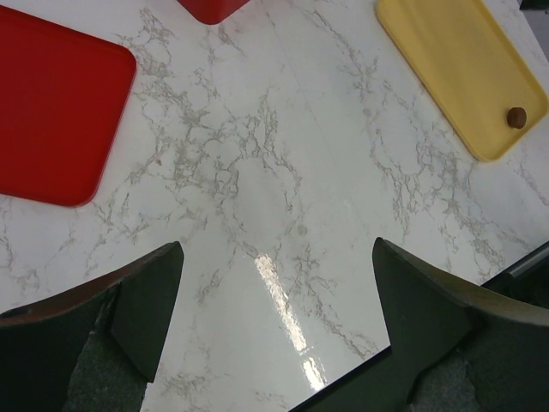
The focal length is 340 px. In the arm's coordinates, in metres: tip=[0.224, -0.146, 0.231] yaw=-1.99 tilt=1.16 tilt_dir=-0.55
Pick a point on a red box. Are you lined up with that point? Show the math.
Red box: at (210, 12)
Spot straight below the gripper: (216, 278)
Error right in the picture ≈ -0.026 m
Error up in the picture ≈ 0.304 m
Picture right, in the arm's axes = (cos(yaw), sin(yaw)) = (cos(-1.99), sin(-1.99)) = (-0.407, -0.913)
Picture up, in the arm's axes = (-sin(yaw), cos(yaw)) = (0.913, -0.407)
Move = error right * picture right + error up * picture up = -0.026 * (-0.407, -0.913) + 0.304 * (0.913, -0.407) = (0.288, -0.100) m
New position = tip + move = (0.224, -0.146) + (0.288, -0.100) = (0.512, -0.246) m
Distance to move = sqrt(0.288^2 + (-0.100)^2) = 0.305 m
Lined up (within 0.02 m)? 0.305 >= 0.02, so no
